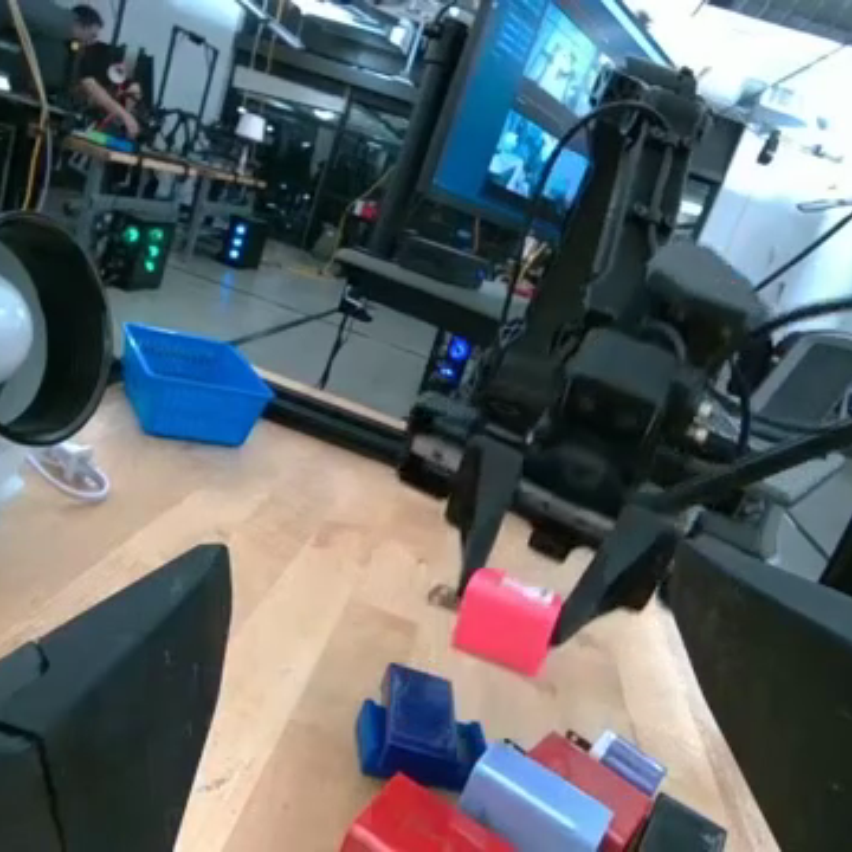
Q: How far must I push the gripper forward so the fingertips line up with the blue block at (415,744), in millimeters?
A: about 173 mm
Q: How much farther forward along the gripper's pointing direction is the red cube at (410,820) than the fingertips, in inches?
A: about 5 in
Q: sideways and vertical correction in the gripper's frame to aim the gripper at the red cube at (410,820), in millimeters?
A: 2 mm to the right; 184 mm down
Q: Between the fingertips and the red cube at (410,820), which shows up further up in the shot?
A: the fingertips
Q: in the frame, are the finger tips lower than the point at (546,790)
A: no
